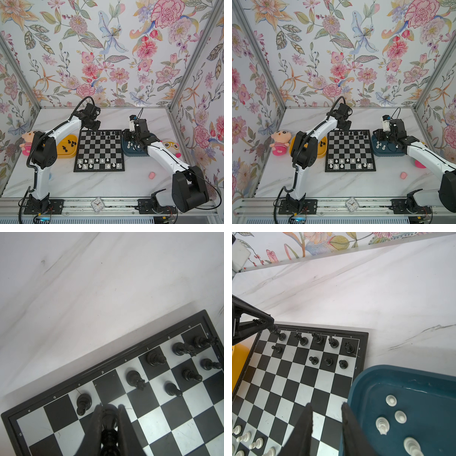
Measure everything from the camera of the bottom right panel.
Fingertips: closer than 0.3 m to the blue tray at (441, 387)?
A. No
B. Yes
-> B
